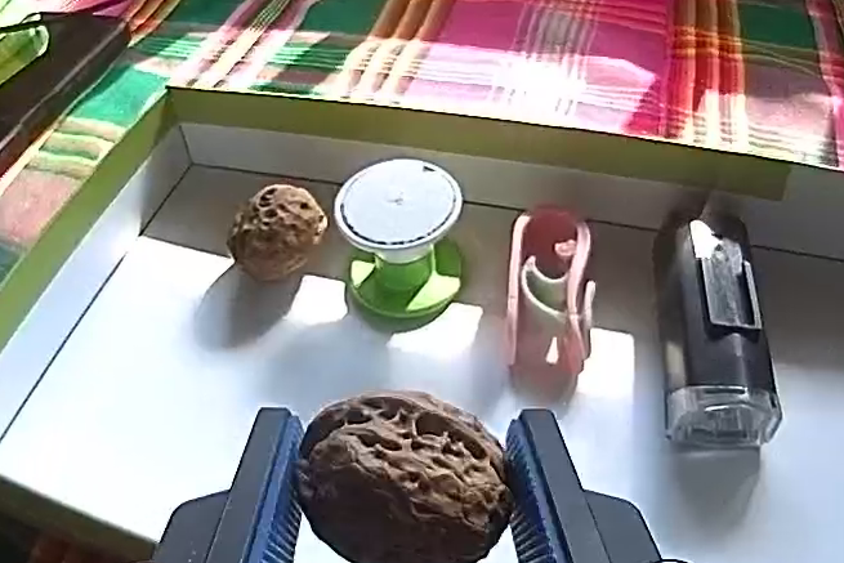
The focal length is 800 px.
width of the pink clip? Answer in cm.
2.3

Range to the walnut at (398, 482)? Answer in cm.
9.9

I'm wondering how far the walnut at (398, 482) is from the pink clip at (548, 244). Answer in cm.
12.9

